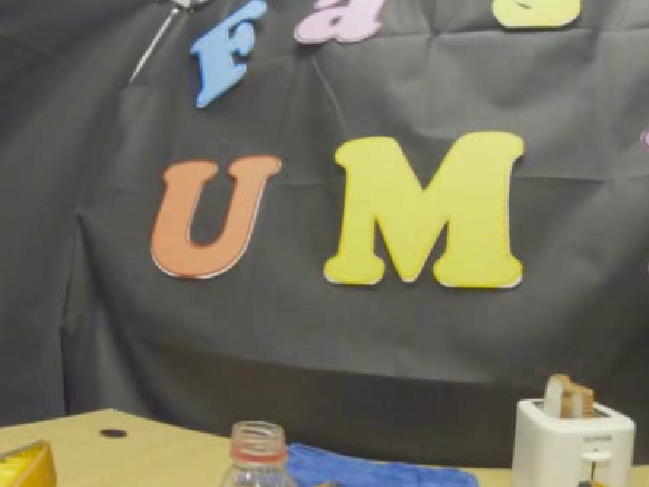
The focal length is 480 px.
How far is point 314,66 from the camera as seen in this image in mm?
1118

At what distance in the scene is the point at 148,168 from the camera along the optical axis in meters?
1.28

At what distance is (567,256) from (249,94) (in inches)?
36.29

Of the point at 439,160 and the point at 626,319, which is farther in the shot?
the point at 439,160

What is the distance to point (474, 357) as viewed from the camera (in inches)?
28.19

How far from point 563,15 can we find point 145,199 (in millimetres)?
1172

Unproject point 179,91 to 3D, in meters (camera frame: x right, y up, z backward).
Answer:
(-0.486, 0.532, -1.362)

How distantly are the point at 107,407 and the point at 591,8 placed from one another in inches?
65.50

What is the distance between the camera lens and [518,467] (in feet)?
1.86

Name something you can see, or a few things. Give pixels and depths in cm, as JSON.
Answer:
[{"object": "bottle", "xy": [255, 471], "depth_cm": 23.4}]

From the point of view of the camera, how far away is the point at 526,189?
2.467 ft

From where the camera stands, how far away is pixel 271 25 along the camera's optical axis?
1291 millimetres

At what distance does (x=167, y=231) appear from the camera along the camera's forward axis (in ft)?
3.73

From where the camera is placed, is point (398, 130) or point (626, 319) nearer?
point (626, 319)

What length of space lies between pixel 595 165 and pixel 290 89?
2.470 feet

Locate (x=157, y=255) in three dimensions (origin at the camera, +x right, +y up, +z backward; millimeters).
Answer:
(-426, -24, -1128)

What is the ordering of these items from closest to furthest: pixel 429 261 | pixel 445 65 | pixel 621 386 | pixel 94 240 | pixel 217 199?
pixel 621 386, pixel 429 261, pixel 445 65, pixel 217 199, pixel 94 240

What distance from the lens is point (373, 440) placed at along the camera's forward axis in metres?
0.78
